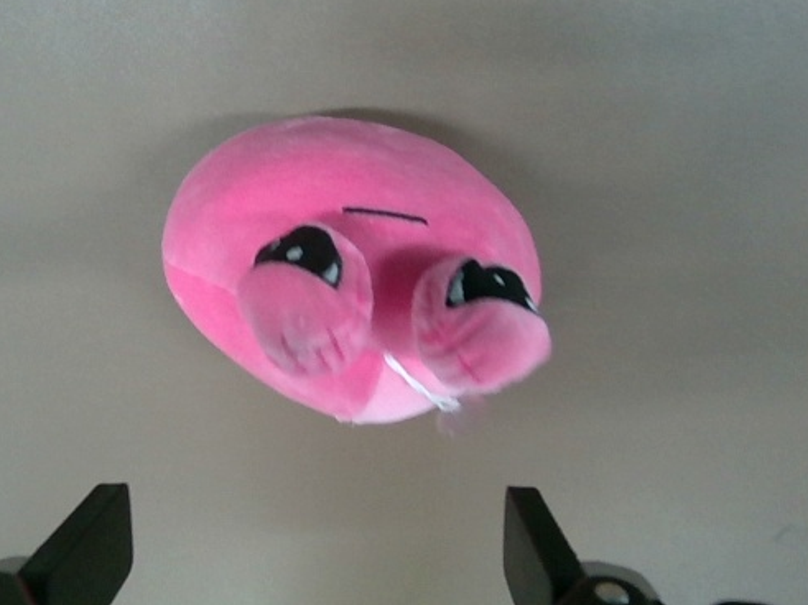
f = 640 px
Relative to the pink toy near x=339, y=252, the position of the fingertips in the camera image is lower.
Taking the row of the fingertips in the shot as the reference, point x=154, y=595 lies below it.
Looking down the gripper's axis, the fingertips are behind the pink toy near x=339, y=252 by 69mm.
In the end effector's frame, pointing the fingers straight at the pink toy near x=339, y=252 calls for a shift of 4mm right and 67mm up.
